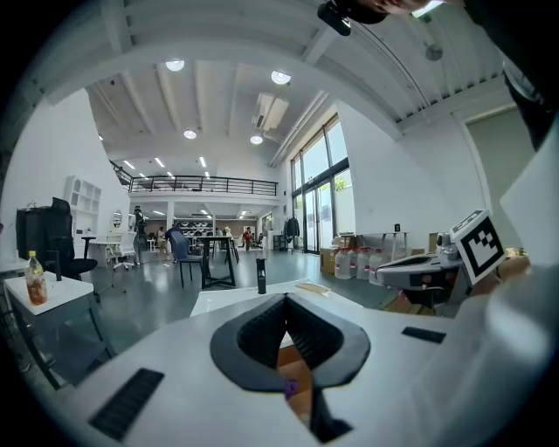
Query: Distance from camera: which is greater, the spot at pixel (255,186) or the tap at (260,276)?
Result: spot at pixel (255,186)
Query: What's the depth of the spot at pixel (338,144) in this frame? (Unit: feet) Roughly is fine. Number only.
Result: 11
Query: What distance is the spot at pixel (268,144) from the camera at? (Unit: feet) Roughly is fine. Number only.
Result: 20
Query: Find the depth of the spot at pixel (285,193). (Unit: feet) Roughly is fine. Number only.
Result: 20
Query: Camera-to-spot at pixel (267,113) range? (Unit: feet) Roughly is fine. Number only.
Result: 13
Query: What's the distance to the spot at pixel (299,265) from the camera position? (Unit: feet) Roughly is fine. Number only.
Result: 10
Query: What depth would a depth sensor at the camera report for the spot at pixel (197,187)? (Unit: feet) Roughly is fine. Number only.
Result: 19
